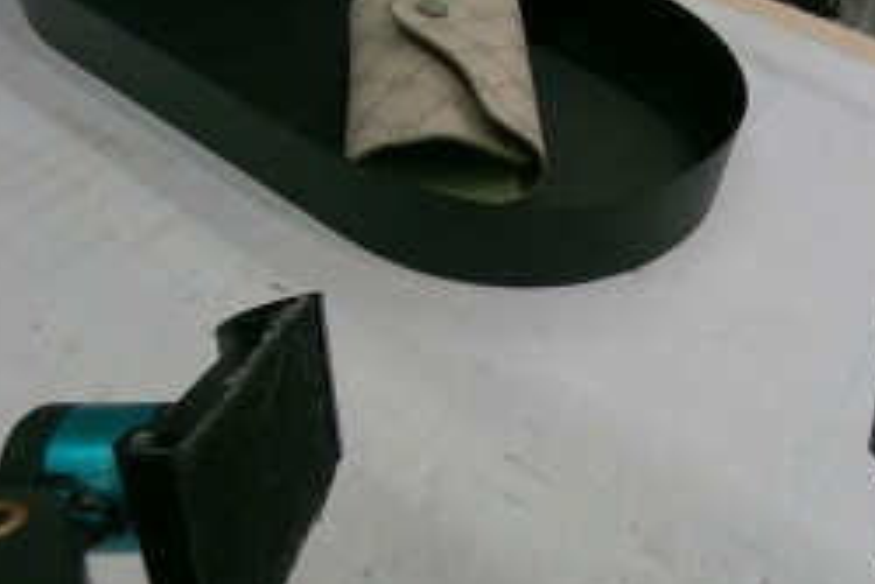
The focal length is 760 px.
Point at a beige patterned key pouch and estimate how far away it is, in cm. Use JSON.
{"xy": [446, 120], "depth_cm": 22.2}
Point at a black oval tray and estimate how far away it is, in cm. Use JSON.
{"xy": [215, 40], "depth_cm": 28.7}
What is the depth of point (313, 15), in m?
0.307
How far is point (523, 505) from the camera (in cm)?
17.6
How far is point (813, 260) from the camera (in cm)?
24.5
